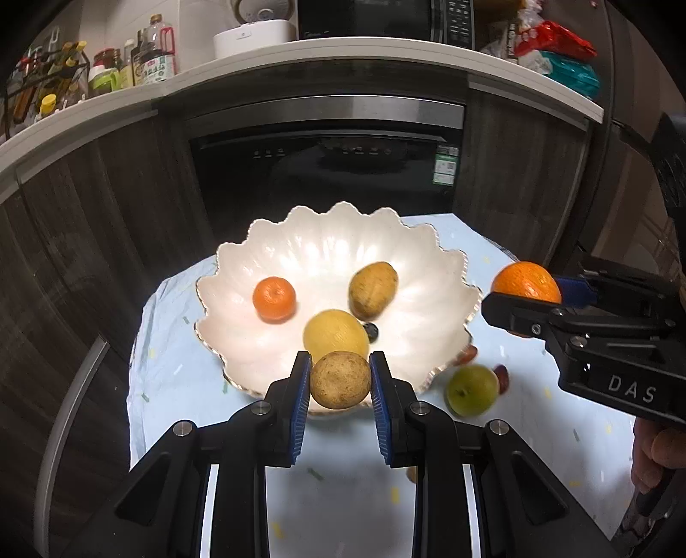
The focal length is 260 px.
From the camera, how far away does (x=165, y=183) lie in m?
0.472

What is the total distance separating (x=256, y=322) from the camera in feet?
0.913

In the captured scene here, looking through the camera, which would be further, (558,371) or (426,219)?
(426,219)

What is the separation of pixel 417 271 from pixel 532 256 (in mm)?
481

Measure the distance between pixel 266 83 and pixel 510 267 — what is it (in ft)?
1.702

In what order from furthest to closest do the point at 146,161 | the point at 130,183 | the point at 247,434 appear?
the point at 146,161 > the point at 130,183 > the point at 247,434

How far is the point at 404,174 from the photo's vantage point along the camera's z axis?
0.485 meters

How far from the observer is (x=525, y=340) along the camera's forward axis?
256 mm

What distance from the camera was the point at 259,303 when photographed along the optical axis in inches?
10.47

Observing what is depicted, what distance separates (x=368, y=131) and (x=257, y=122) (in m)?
0.224

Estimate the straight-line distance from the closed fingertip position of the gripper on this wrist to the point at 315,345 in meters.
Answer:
0.086

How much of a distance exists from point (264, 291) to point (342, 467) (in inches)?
7.30

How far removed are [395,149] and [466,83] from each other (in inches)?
8.11

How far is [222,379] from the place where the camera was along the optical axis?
0.237 metres

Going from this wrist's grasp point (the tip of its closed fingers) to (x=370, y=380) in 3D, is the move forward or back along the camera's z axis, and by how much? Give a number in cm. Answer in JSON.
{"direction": "back", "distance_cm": 2.2}

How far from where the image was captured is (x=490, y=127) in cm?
37.7

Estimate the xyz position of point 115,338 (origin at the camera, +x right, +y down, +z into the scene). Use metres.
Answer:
(-0.438, 0.092, 0.368)

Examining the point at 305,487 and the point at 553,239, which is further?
the point at 553,239

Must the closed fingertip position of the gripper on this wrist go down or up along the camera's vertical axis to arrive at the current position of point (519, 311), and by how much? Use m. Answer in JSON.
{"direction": "up", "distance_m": 0.025}

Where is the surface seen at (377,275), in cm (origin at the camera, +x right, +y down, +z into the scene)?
(4.1, -1.8, 28.6)

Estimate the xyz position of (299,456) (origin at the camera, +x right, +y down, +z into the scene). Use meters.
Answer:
(-0.033, 0.137, 0.187)

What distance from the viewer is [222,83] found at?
1.218ft

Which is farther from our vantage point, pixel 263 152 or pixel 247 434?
pixel 263 152

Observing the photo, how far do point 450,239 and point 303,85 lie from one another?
1.286 ft

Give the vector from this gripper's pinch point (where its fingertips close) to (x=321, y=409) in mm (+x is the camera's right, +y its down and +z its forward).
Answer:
(-12, 45, 35)

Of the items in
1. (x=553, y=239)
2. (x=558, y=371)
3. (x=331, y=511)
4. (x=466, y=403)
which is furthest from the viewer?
(x=553, y=239)

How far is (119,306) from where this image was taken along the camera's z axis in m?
0.382
